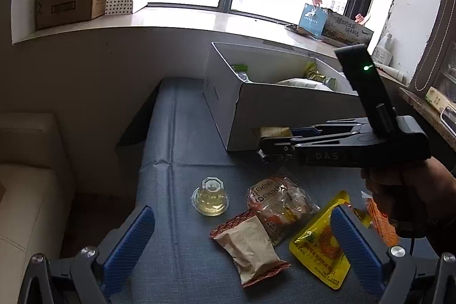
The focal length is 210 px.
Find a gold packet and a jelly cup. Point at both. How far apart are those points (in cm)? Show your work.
Gold packet: pixel (273, 132), depth ≈ 26.5 cm
Jelly cup: pixel (210, 197), depth ≈ 24.6 cm
Gap across the image ≈ 10.9 cm
Depth gap = 26.5 - 24.6 = 1.9 cm
Straight-line distance = sqrt(gap across the image^2 + depth gap^2) = sqrt(10.9^2 + 1.9^2) = 11.1 cm
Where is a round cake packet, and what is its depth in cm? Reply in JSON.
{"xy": [277, 204], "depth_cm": 25.4}
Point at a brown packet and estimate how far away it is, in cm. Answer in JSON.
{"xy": [249, 246], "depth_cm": 20.5}
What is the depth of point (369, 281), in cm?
6.3
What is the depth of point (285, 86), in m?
0.292
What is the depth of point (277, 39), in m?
0.559
